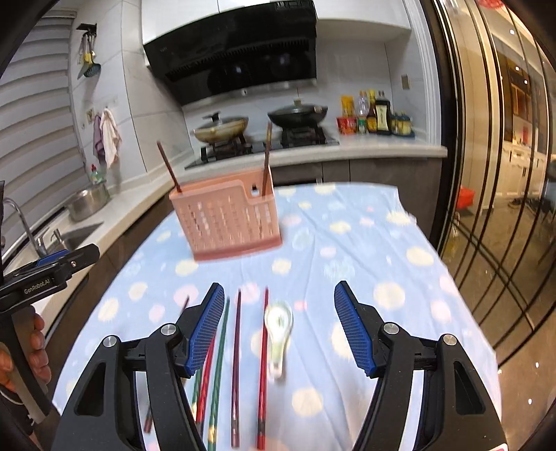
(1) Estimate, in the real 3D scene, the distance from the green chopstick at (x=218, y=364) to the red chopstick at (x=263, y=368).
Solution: 5.9 centimeters
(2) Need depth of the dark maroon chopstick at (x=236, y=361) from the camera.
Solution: 23.0 centimeters
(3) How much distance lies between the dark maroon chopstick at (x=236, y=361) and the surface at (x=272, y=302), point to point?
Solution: 10.4 centimeters
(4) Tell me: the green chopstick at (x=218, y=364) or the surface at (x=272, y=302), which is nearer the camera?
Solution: The green chopstick at (x=218, y=364)
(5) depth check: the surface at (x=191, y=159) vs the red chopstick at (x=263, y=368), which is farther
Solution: The surface at (x=191, y=159)
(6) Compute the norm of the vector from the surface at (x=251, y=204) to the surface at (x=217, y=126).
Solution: 80.6 centimeters
